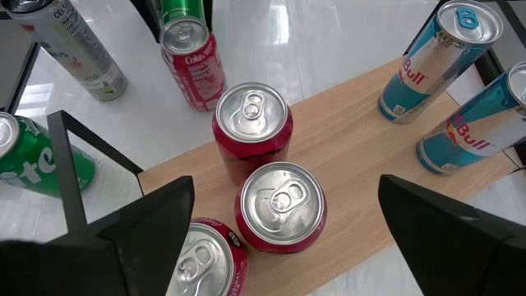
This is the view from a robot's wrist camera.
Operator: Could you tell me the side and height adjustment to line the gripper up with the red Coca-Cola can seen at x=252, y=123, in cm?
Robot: 1.8cm left, 0.2cm up
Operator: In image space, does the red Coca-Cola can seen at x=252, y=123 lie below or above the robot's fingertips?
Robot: above
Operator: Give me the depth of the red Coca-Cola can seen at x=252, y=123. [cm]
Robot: around 19.8cm
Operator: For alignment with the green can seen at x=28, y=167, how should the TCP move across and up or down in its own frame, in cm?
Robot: 24.2cm left, 5.5cm down
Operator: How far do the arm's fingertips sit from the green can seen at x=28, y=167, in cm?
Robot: around 28.6cm
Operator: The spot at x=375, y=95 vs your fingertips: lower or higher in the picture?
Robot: higher
